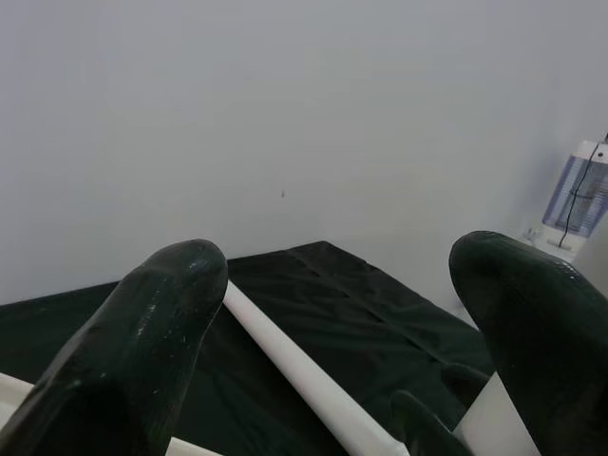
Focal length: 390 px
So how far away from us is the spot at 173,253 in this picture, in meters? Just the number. 0.086
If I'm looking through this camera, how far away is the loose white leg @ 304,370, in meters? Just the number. 0.375
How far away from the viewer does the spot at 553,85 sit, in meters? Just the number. 0.879
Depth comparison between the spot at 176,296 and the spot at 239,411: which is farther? spot at 239,411
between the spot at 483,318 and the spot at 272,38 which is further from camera spot at 272,38
